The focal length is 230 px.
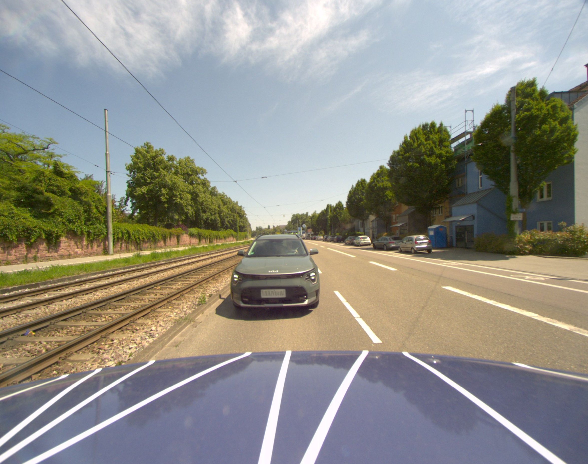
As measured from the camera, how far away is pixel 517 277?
8.87 meters

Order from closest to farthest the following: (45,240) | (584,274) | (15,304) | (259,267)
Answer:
(259,267) → (15,304) → (584,274) → (45,240)

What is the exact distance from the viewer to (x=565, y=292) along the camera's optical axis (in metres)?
6.41

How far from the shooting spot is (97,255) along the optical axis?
1710 cm

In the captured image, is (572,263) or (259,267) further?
(572,263)

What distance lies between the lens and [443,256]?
16.9 metres

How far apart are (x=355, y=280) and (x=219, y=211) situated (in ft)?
176

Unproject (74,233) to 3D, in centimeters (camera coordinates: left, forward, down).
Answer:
(1490, 1509, 15)

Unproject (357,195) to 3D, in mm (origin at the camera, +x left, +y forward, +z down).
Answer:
(-12594, 46226, -7337)

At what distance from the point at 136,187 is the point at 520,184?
138 ft

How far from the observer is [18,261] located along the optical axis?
11.9 meters

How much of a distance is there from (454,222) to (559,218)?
6.68 meters

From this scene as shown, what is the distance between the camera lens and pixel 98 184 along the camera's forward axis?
2960 centimetres

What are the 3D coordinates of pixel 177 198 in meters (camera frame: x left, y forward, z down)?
(16.71, 32.27, -4.67)

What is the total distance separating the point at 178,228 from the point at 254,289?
3359 centimetres

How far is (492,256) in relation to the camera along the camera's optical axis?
15044mm

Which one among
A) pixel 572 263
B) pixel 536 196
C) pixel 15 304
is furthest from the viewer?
pixel 536 196

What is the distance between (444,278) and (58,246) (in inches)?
833

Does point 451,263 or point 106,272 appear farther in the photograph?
point 451,263

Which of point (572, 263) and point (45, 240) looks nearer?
point (572, 263)

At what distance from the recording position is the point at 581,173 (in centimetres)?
1483

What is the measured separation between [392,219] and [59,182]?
139 feet

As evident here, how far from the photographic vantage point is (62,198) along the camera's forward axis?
14.8 metres
